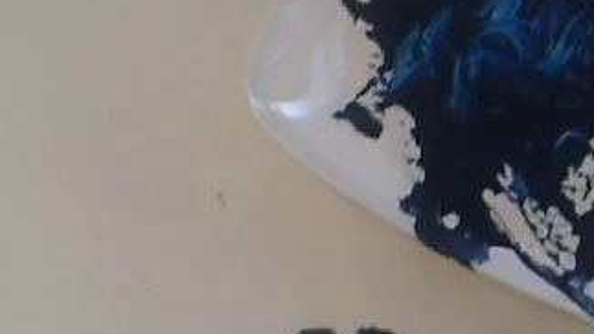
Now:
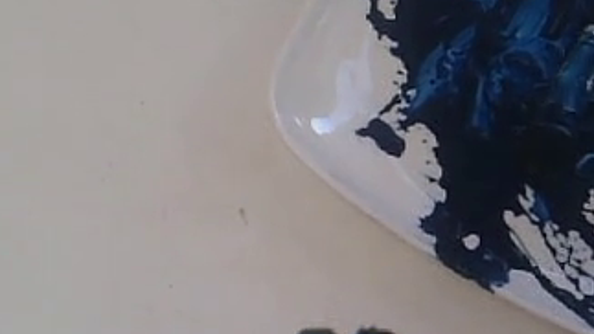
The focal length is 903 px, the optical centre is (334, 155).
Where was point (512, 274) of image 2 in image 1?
[492, 251]
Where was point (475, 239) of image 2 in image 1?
[454, 218]
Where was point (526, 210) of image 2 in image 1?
[505, 188]
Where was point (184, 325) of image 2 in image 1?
[164, 311]
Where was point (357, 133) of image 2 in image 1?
[334, 116]
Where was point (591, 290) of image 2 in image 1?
[571, 265]
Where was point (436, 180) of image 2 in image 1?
[415, 161]
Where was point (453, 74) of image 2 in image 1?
[429, 56]
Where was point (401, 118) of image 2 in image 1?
[378, 100]
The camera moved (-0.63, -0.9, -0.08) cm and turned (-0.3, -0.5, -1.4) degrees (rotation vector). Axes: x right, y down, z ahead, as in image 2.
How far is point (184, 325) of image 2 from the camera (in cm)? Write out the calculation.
Same point in image 1: (164, 311)
Lens distortion: small
Corrected for the turn = (164, 311) rotated by (0.3, 0.5, 1.4) degrees = (169, 302)
Disparity in y = 302 − 325 = -23 px
Pixels from centre = 302 − 155 = 147 px
Depth = (focal length × move down − pixels from centre × move ahead) ÷ disparity = (903 × (-0.9) − 147 × (-0.08)) ÷ (-23) = (-812.7 − (-11.76)) ÷ (-23) = -800.94 ÷ (-23) = 34.8 cm
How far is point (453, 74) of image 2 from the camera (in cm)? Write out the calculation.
Same point in image 1: (429, 56)
Lens distortion: small
Corrected for the turn = (429, 56) rotated by (0.3, 0.5, 1.4) degrees = (439, 54)
Disparity in y = 54 − 74 = -20 px
Pixels from centre = 54 − 155 = -101 px
Depth = (focal length × move down − pixels from centre × move ahead) ÷ disparity = (903 × (-0.9) − (-101) × (-0.08)) ÷ (-20) = (-812.7 − 8.08) ÷ (-20) = -820.78 ÷ (-20) = 41.0 cm
